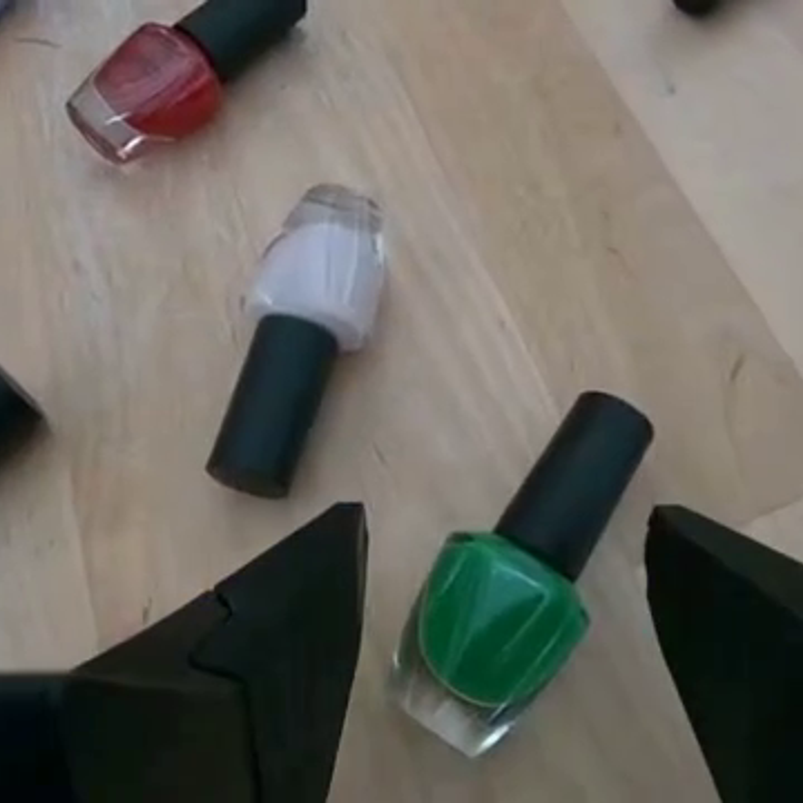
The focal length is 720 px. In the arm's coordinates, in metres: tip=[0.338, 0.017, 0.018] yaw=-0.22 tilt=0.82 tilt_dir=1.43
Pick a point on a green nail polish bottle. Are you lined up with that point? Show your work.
Green nail polish bottle: at (509, 585)
Where the gripper would land, going straight down: (501, 536)
Error right in the picture ~ 0.001 m
Error up in the picture ~ -0.008 m
Picture right, in the arm's axes = (cos(yaw), sin(yaw)) = (cos(-0.22), sin(-0.22)) = (0.976, -0.218)
Picture up, in the arm's axes = (-sin(yaw), cos(yaw)) = (0.218, 0.976)
Move = error right * picture right + error up * picture up = 0.001 * (0.976, -0.218) + (-0.008) * (0.218, 0.976) = (-0.001, -0.008) m
Target = tip + move = (0.338, 0.017) + (-0.001, -0.008) = (0.337, 0.009) m
Distance to move = sqrt((-0.001)**2 + (-0.008)**2) = 0.008 m
Lined up (within 0.02 m)? 0.008 < 0.02, so yes
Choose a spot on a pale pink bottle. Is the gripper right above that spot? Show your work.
Pale pink bottle: at (300, 331)
Where the gripper would land, going straight down: (501, 536)
Error right in the picture ~ -0.035 m
Error up in the picture ~ 0.039 m
Picture right, in the arm's axes = (cos(yaw), sin(yaw)) = (cos(-0.22), sin(-0.22)) = (0.976, -0.218)
Picture up, in the arm's axes = (-sin(yaw), cos(yaw)) = (0.218, 0.976)
Move = error right * picture right + error up * picture up = -0.035 * (0.976, -0.218) + 0.039 * (0.218, 0.976) = (-0.026, 0.046) m
Target = tip + move = (0.338, 0.017) + (-0.026, 0.046) = (0.312, 0.063) m
Distance to move = sqrt((-0.026)**2 + 0.046**2) = 0.053 m
Lined up (within 0.02 m)? 0.053 >= 0.02, so no
